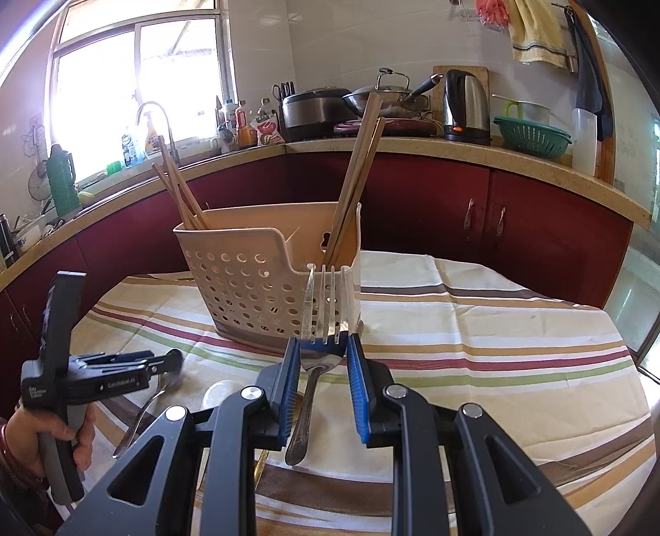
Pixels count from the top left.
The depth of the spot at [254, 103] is 1032 mm.
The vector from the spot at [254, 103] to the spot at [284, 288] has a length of 1276 mm.
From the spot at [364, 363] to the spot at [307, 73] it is 1768 mm.
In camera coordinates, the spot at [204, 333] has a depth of 307 mm.
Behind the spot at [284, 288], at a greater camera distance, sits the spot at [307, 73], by 985 mm.
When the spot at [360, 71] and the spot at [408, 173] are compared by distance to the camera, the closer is the spot at [408, 173].
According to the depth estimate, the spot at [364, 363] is 96 mm from the camera.
